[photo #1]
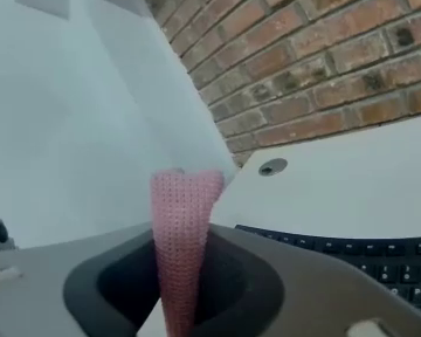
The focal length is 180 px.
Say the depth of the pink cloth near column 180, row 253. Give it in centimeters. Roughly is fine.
8 cm
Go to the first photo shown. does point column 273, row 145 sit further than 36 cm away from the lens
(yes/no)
Yes
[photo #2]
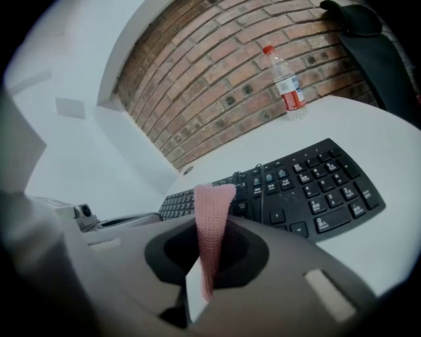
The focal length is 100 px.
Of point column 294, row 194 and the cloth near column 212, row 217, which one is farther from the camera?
Point column 294, row 194
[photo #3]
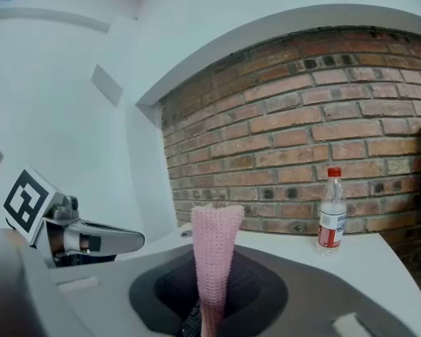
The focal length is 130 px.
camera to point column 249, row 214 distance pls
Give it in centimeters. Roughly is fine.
44 cm
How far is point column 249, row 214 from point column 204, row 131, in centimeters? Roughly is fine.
38 cm
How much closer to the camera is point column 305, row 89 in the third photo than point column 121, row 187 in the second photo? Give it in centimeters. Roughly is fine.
10 cm
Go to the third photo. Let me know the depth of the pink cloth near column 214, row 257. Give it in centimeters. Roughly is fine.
6 cm
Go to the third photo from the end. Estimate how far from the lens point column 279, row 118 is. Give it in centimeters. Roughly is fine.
42 cm
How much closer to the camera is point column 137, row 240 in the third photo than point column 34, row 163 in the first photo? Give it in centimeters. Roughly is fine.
20 cm
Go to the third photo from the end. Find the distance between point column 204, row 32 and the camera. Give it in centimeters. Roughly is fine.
38 cm
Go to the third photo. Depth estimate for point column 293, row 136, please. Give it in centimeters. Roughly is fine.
35 cm
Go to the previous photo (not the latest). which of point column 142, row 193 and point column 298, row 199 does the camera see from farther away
Point column 142, row 193
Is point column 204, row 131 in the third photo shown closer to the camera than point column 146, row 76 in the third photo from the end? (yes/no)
No
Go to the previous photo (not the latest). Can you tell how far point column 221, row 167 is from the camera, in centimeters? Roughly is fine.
31 cm
